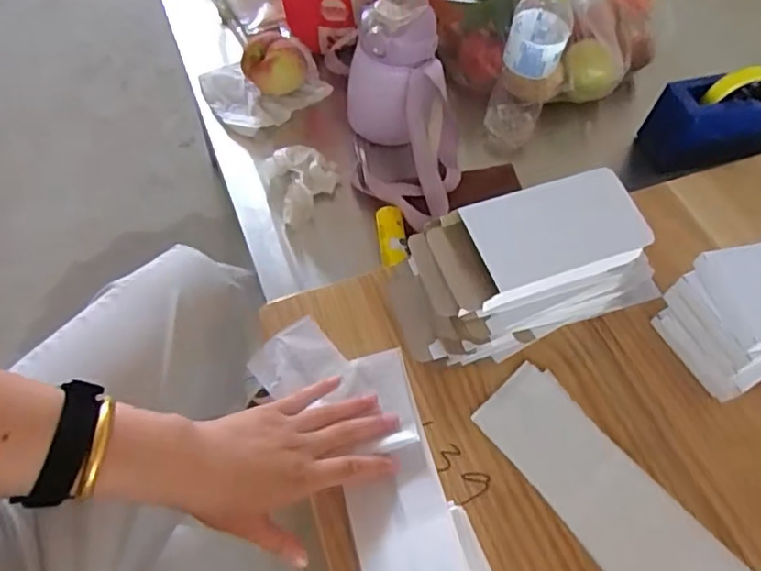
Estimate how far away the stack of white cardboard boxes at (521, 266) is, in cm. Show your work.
Edge pixels: (394, 319), (643, 219)
Actual size ≈ 24.3 cm
Size in the image = √((643 − 394)² + (319 − 219)²) = 268 px
Focal length ≈ 620 px
Distance from the camera = focal length × actual size / size in the image = 620 × 24.3 / 268 = 56.2 cm
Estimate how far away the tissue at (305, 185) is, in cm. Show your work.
Edge pixels: (333, 162), (281, 222)
Actual size ≈ 9.3 cm
Size in the image = √((333 − 281)² + (222 − 162)²) = 79 px
Distance from the camera = focal length × actual size / size in the image = 620 × 9.3 / 79 = 73.0 cm
